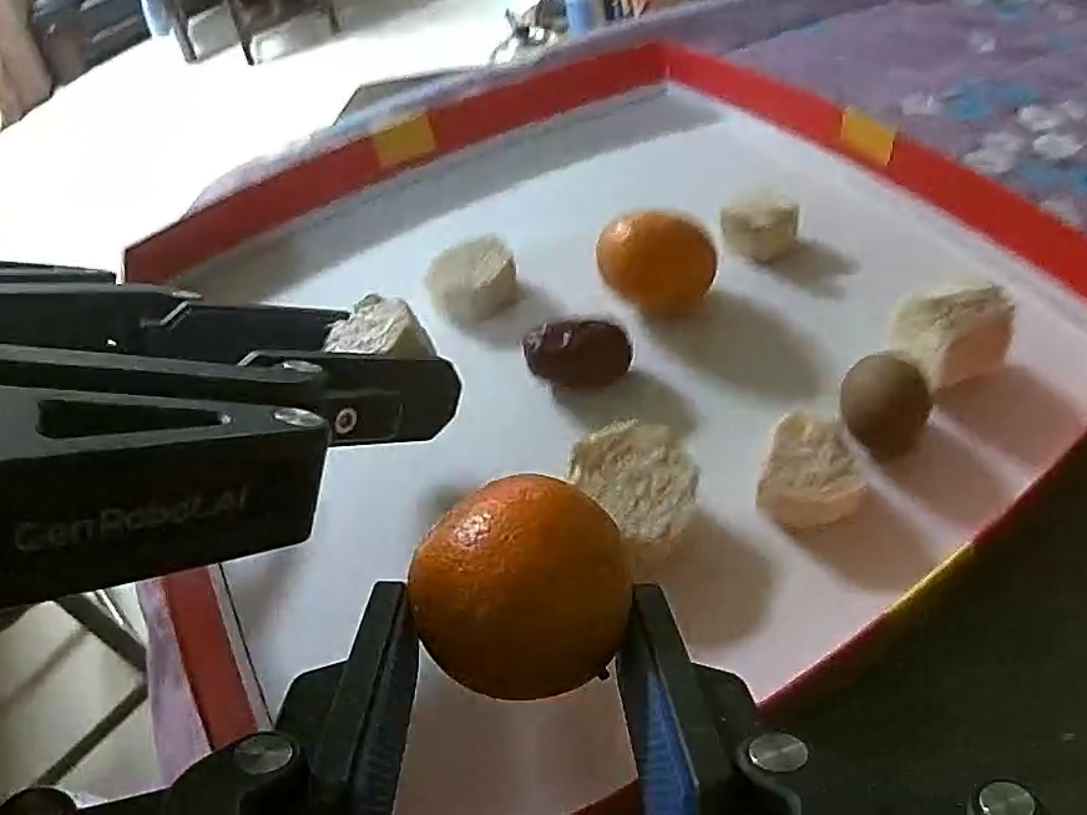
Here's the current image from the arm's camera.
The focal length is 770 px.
[request] Under the rule 'ignore the dark red date unless it is the farther of it and the orange mandarin located at <522, 588> from the lens', is the dark red date ignored?
[reply] no
[request] Is it accurate to tell a viewer of this photo that the brown round fruit located at <886, 405> sits on the right side of the orange mandarin located at <522, 588>?
[reply] yes
[request] If the camera may only move in a straight line, which of the orange mandarin located at <522, 588> or the dark red date is the longer trip to bump?
[reply] the dark red date
[request] If the brown round fruit located at <886, 405> were pushed to the right in the image, would it end up nearer the photo's centre?
[reply] no
[request] If this photo were flipped upside down, would the dark red date appear below the orange mandarin located at <522, 588>?
[reply] yes
